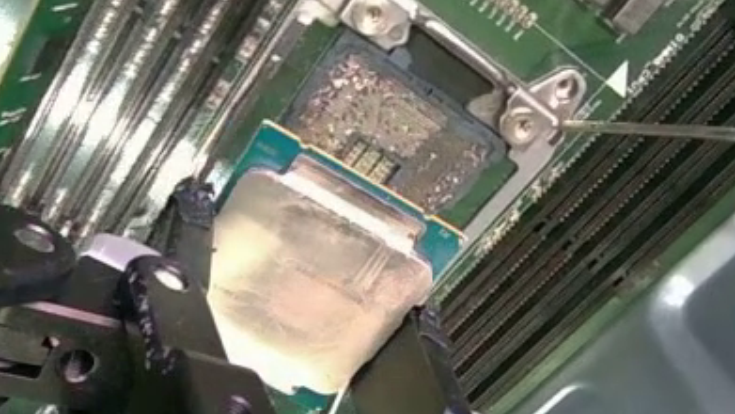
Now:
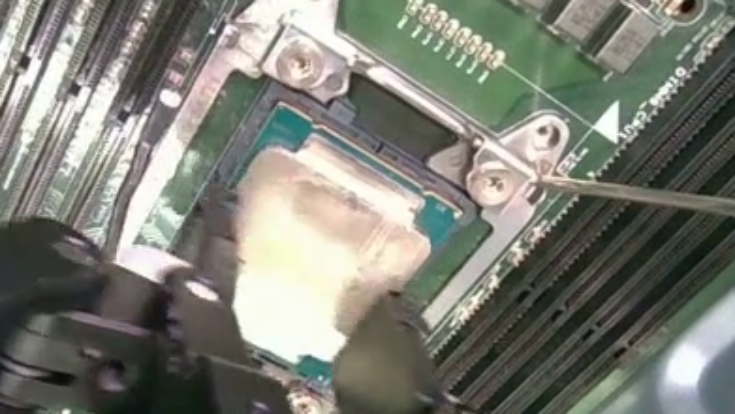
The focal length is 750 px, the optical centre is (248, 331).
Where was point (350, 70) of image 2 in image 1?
[411, 22]
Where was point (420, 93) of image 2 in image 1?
[466, 45]
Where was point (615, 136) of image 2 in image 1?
[623, 91]
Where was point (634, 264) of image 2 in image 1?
[633, 203]
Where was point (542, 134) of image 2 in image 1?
[563, 87]
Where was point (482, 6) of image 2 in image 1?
out of view
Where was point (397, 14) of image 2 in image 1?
out of view
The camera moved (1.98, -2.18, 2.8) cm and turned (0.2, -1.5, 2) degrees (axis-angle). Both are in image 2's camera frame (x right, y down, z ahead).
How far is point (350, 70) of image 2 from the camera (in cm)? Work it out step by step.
Match in image 1: (411, 22)
Lens distortion: small
Corrected for the turn = (411, 22) rotated by (-0.2, 1.5, -2) degrees = (421, 17)
Shift in x = 421 - 350 = 71 px
Pixels from centre = 421 - 248 = 173 px
Depth = (focal length · move right - pixels from centre · move ahead) / shift = (750 · 1.98 - 173 · 2.8) / 71 = (1485 - 484.4) / 71 = 1000.6 / 71 = 14.1 cm
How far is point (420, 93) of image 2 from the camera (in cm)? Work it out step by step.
Match in image 1: (466, 45)
Lens distortion: small
Corrected for the turn = (466, 45) rotated by (-0.2, 1.5, -2) degrees = (477, 38)
Shift in x = 477 - 420 = 57 px
Pixels from centre = 477 - 248 = 229 px
Depth = (focal length · move right - pixels from centre · move ahead) / shift = (750 · 1.98 - 229 · 2.8) / 57 = (1485 - 641.2) / 57 = 843.8 / 57 = 14.8 cm
